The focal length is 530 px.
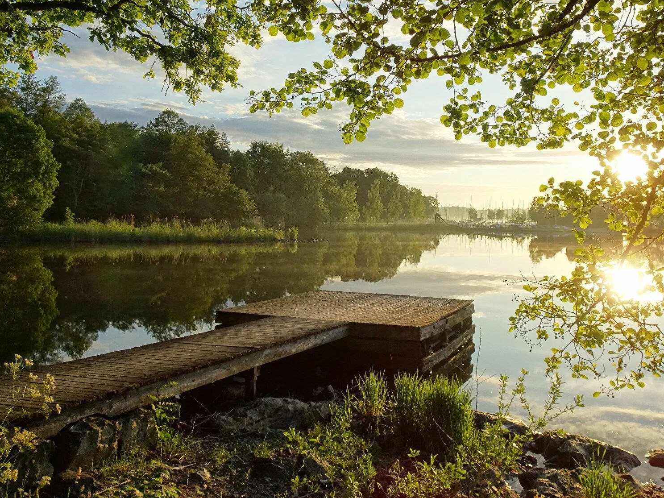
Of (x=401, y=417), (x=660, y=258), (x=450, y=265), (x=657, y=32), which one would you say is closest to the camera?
(x=657, y=32)

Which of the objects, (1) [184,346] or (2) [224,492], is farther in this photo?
(1) [184,346]

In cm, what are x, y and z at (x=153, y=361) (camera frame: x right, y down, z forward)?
(-186, 117, 570)

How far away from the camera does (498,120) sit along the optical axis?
149 inches

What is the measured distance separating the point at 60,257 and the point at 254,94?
2099cm

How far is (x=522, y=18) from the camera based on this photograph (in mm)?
3779

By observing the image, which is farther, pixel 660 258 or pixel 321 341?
pixel 321 341

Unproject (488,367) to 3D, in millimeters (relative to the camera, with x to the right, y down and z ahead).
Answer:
(2697, 2041, 9075)

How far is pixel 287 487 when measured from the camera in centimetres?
420

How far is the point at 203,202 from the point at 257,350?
3714cm

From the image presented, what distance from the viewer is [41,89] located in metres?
44.0

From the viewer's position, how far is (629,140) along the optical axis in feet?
11.5

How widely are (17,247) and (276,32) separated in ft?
84.2

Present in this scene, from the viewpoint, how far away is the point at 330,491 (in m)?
4.11

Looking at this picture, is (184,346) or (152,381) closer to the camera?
(152,381)

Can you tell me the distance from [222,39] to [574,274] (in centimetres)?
990

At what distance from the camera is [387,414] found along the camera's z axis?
19.4 ft

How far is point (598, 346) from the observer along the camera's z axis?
11.7 feet

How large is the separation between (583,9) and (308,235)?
153 ft

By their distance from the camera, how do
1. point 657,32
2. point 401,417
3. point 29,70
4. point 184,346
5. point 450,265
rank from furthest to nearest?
point 450,265, point 29,70, point 184,346, point 401,417, point 657,32

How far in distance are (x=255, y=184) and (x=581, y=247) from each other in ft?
170

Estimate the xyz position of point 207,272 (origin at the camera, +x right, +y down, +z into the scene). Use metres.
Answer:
(-4.39, 0.82, 19.12)

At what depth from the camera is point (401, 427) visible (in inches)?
213
